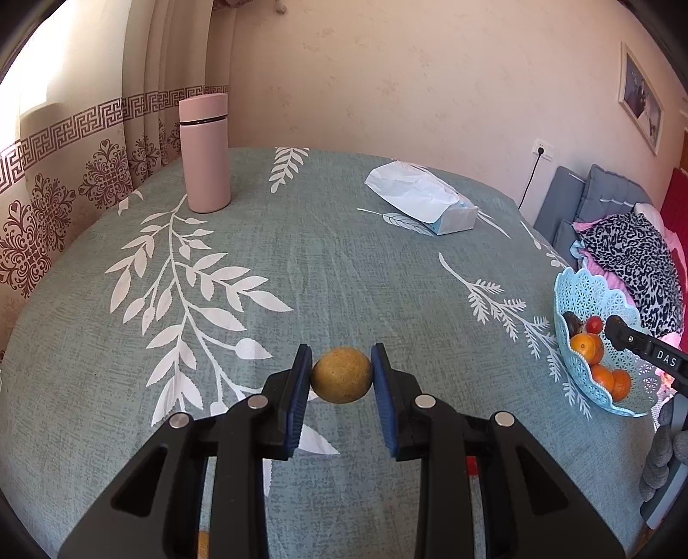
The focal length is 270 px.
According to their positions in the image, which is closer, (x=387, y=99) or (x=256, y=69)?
(x=256, y=69)

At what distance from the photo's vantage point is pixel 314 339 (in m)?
0.20

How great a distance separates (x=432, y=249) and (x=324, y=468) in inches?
10.67

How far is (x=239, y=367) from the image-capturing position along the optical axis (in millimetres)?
173

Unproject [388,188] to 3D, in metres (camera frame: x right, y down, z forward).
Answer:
(0.066, -0.131, 0.344)

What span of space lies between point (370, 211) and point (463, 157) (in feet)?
3.19

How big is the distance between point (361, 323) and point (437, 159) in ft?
3.57

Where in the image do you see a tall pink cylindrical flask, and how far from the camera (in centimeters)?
(204,153), 27.0 centimeters

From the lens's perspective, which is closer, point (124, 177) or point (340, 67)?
point (124, 177)

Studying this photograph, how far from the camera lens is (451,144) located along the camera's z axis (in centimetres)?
98.7

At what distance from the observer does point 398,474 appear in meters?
0.13

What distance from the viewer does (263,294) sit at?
0.744 feet

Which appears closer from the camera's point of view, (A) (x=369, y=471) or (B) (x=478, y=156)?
(A) (x=369, y=471)

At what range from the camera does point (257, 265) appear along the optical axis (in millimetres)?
253

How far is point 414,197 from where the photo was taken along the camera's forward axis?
0.33 m

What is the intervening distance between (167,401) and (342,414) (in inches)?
4.80

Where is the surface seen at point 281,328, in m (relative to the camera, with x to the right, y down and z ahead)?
(-0.047, 0.036, 0.205)

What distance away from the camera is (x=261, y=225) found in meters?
0.30

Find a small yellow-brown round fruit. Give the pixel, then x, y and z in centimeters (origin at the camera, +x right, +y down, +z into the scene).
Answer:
(342, 381), at (0.1, 4.0, 10.5)
